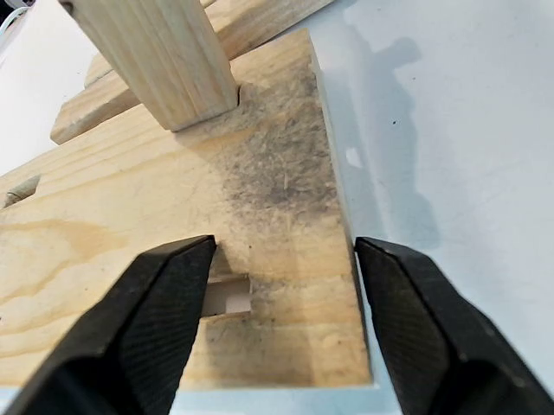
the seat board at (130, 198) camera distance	12.5 cm.
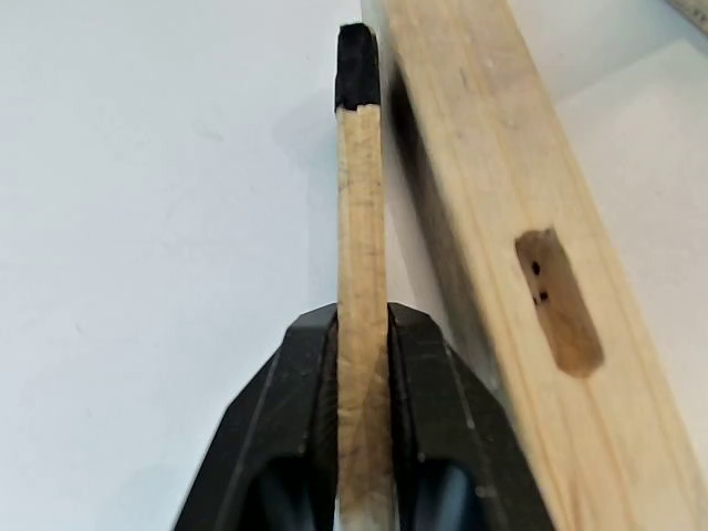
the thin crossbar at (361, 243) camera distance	8.2 cm.
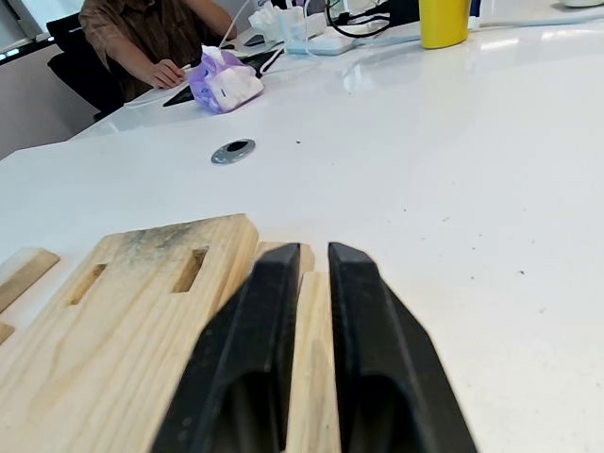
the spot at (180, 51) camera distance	119.0 cm.
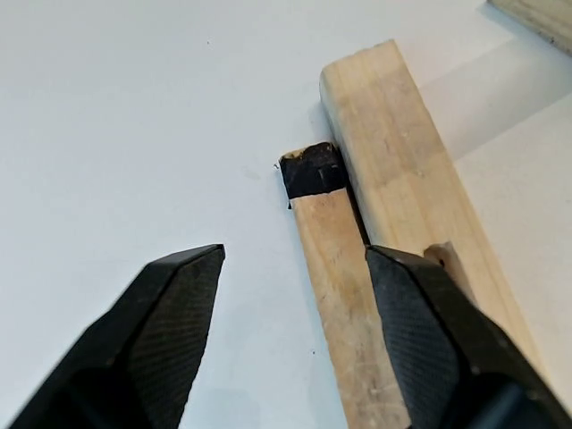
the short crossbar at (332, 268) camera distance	11.0 cm.
